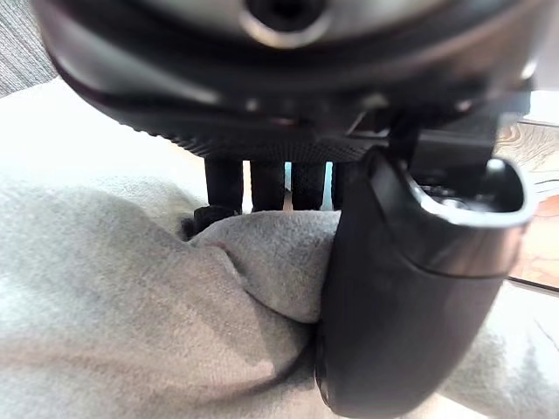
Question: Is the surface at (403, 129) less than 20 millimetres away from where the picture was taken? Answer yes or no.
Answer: No

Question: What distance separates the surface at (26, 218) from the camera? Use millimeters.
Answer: 65 millimetres

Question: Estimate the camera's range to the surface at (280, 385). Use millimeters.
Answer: 73 millimetres

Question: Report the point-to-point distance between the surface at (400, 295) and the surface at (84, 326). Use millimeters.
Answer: 67 millimetres

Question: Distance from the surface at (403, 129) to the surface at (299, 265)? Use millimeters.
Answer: 38 millimetres

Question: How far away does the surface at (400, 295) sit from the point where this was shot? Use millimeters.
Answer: 48 millimetres

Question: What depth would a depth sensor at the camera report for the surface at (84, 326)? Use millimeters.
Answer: 57 millimetres

